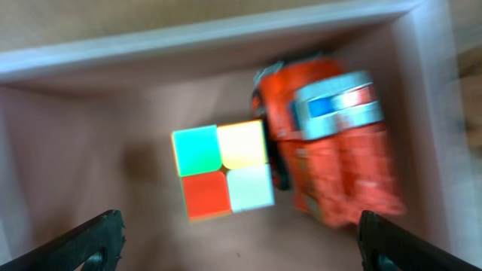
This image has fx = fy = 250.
What left-right and up-down translation of the end effector aligns it with the multicoloured puzzle cube, leaving depth alone in inches? Use a full sentence.
Answer: Lining the jaws up with the multicoloured puzzle cube requires a translation of 0.4 inches to the left and 0.5 inches up.
what is distance of the multicoloured puzzle cube to the camera
Use inches. Use a full sentence.
Answer: From where the picture was taken, the multicoloured puzzle cube is about 4.7 inches away.
